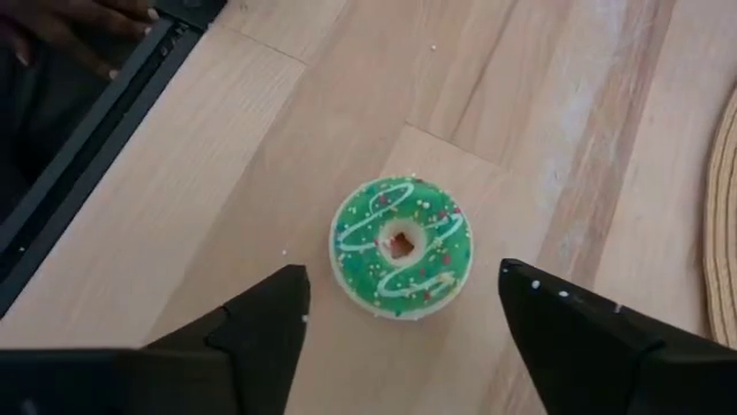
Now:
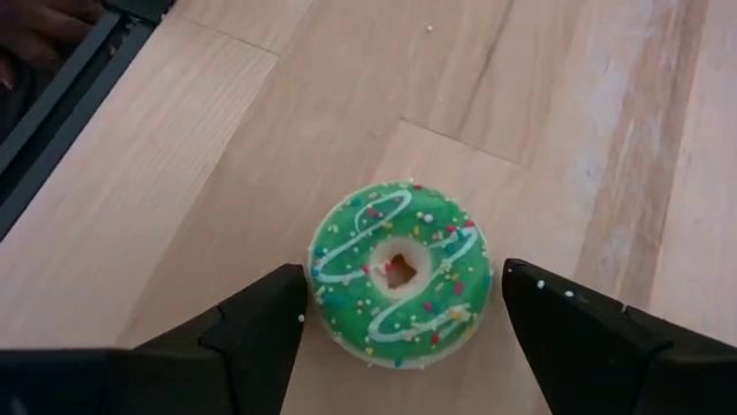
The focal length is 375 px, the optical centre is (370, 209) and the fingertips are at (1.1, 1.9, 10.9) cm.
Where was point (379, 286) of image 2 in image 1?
[385, 256]
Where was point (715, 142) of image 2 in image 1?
[658, 155]
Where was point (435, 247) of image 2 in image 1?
[430, 227]
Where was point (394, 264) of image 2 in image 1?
[397, 240]
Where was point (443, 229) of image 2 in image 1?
[437, 214]
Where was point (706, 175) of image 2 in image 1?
[648, 182]
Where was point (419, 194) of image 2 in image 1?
[420, 186]
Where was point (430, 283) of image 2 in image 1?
[425, 254]
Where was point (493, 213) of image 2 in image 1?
[477, 204]
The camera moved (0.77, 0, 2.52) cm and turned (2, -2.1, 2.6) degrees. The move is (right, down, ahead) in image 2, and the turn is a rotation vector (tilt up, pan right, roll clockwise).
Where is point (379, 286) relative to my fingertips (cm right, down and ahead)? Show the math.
Same point in image 1: (385, 256)
Lens distortion: small
Without the rotation = (385, 256) rotated by (-2, 2.1, -2.6) degrees = (401, 268)
Shift in x = 401 - 379 = 22 px
Pixels from centre = 401 - 370 = 31 px
Depth = (focal length · move right - pixels from centre · move ahead) / shift = (375 · 0.77 - 31 · 2.52) / 22 = (288.75 - 78.12) / 22 = 210.63 / 22 = 9.6 cm
Right of the camera = (x - centre x) · depth / focal length = (379 - 370) · 9.6 / 375 = 0.2 cm
Down from the camera = (y - centre y) · depth / focal length = (286 - 209) · 9.6 / 375 = 2.0 cm
From the fingertips = (right, down, depth) - fingertips = (0.2, 2.0, 9.6) - (1.1, 1.9, 10.9) = (-0.9, 0.1, -1.3) cm
Would the fingertips close on that exact spot? yes
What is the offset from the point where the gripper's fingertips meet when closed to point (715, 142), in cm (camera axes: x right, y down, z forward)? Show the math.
Same point in image 1: (658, 155)
Lens distortion: small
Without the rotation = (658, 155) rotated by (-2, 2.1, -2.6) degrees = (676, 153)
Shift in x = 676 - 715 = -39 px
Pixels from centre = 676 - 370 = 306 px
Depth = (focal length · move right - pixels from centre · move ahead) / shift = (375 · 0.77 - 306 · 2.52) / (-39) = (288.75 - 771.12) / (-39) = -482.37 / (-39) = 12.4 cm
Right of the camera ≈ 11.6 cm
Down from the camera ≈ -2.2 cm
From the fingertips = (right, down, depth) - fingertips = (11.6, -2.2, 12.4) - (1.1, 1.9, 10.9) = (10.5, -4.1, 1.5) cm
Would the fingertips close on that exact spot? no
